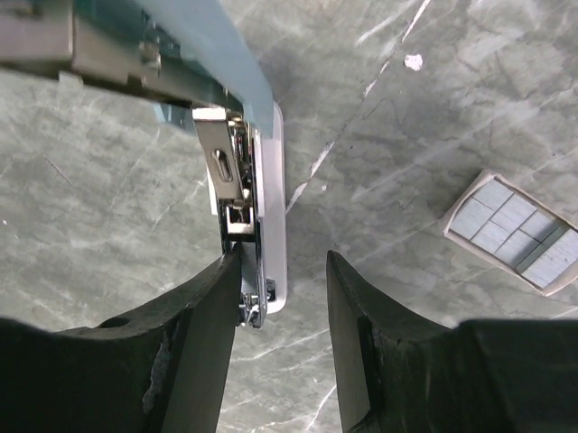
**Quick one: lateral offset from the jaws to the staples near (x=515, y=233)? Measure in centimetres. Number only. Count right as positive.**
9.9

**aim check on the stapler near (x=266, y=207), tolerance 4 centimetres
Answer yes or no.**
yes

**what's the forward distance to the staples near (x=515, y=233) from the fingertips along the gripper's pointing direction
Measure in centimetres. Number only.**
0.9

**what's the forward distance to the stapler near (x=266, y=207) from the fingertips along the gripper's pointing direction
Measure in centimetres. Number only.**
1.5

